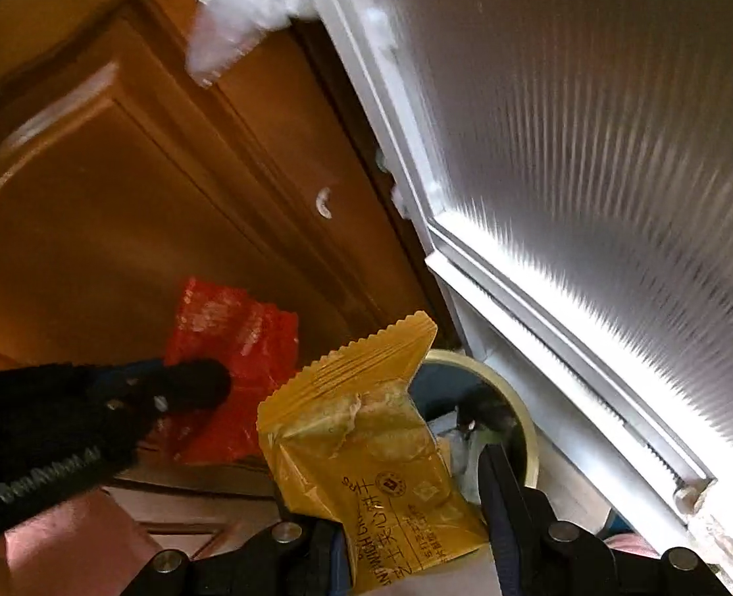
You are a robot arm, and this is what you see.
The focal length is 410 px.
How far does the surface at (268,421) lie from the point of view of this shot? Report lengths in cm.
9.5 cm.

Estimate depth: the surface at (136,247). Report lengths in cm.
21.0 cm.

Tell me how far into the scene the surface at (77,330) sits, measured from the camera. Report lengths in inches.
8.5 in.

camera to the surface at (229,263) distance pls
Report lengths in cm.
26.3 cm.

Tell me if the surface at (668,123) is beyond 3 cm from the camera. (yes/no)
Yes.

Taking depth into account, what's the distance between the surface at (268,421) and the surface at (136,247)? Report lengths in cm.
17.2 cm.

